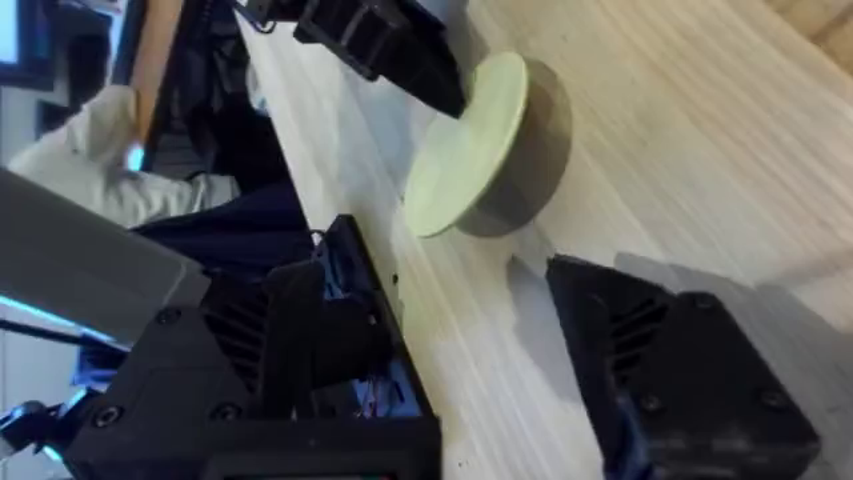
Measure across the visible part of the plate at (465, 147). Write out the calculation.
True span ≈ 11.2 cm
Edges: (410, 229), (522, 60)
Span in pixels = √((522 − 410)² + (229 − 60)²) = 203 px
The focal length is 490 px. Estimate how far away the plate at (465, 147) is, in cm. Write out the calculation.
Distance from the camera = focal length × true span ÷ span in pixels = 490 × 11.2 ÷ 203 = 27.0 cm
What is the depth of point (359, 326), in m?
0.36
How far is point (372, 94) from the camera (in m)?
0.39
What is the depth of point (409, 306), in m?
0.36
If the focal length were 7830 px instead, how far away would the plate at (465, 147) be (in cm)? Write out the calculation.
Distance from the camera = focal length × true span ÷ span in pixels = 7830 × 11.2 ÷ 203 = 432.0 cm
